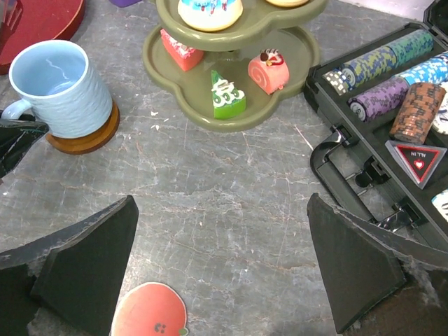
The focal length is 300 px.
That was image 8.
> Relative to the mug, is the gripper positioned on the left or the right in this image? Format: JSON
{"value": "right"}
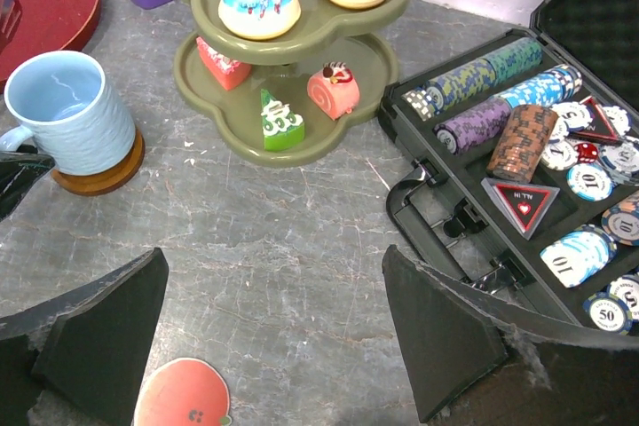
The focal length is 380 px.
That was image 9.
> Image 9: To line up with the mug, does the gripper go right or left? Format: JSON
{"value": "left"}
